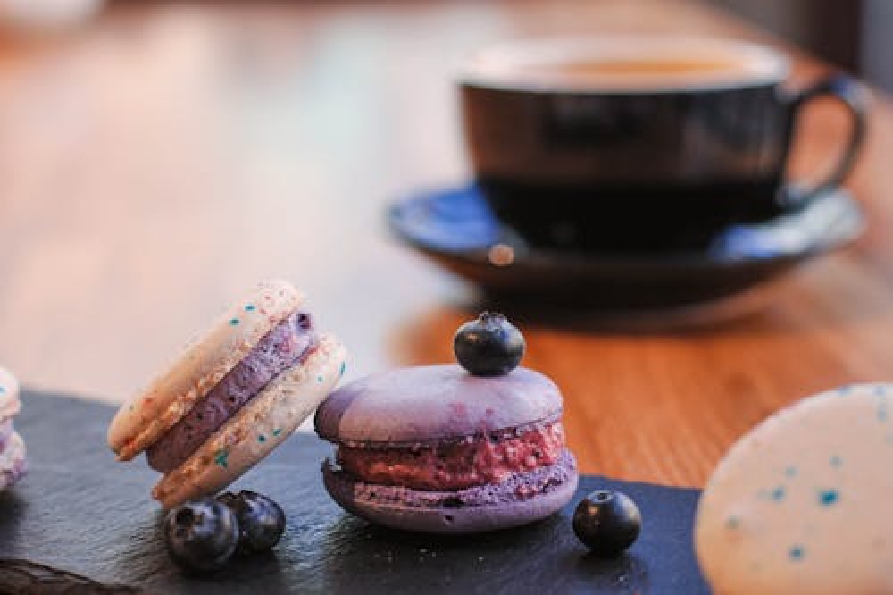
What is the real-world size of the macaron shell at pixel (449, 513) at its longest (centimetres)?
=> 4.5 centimeters
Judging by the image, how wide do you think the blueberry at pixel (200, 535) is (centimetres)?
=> 1.4 centimeters
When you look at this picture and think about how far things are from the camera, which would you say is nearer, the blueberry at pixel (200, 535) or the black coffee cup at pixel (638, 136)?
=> the blueberry
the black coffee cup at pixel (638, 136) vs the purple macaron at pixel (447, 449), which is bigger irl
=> the black coffee cup
